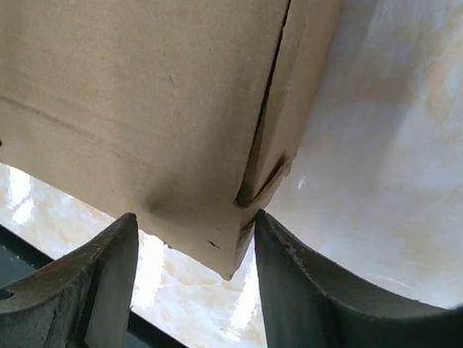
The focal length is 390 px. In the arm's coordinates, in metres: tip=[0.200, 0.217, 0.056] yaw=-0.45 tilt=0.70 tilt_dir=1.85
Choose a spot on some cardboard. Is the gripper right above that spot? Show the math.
Cardboard: at (141, 64)
Where the gripper would land: (196, 219)
Offset right in the picture ≈ -0.010 m
Offset up in the picture ≈ 0.058 m
Picture right, in the arm's axes = (cos(yaw), sin(yaw)) = (cos(-0.45), sin(-0.45)) = (0.900, -0.435)
Picture up, in the arm's axes = (-sin(yaw), cos(yaw)) = (0.435, 0.900)
Move = offset right × picture right + offset up × picture up = -0.010 × (0.900, -0.435) + 0.058 × (0.435, 0.900) = (0.016, 0.057) m
New position = tip + move = (0.200, 0.217) + (0.016, 0.057) = (0.216, 0.274) m
Distance to move = √(0.016² + 0.057²) = 0.059 m
Lined up (within 0.02 m)? 0.059 ≥ 0.02, so no
